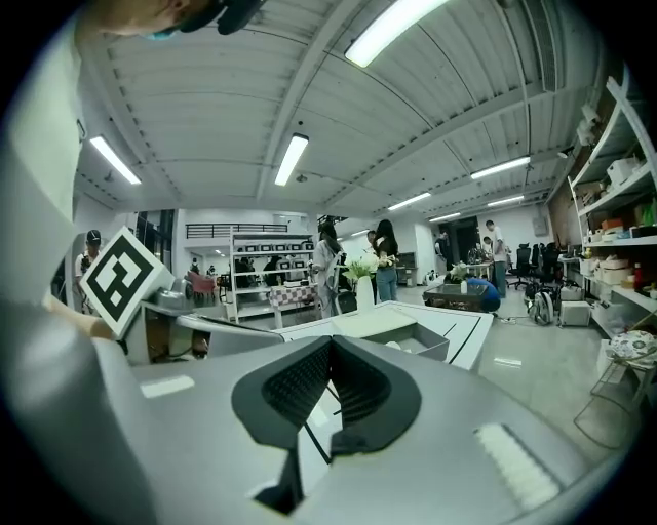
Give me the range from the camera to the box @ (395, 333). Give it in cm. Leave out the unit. 41.0
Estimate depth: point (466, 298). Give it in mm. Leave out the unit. 1122
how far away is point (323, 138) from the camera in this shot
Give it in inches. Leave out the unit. 72.5
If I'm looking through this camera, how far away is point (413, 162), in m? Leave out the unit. 2.268
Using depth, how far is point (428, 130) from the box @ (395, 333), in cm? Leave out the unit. 259.3
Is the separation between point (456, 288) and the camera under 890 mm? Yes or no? no
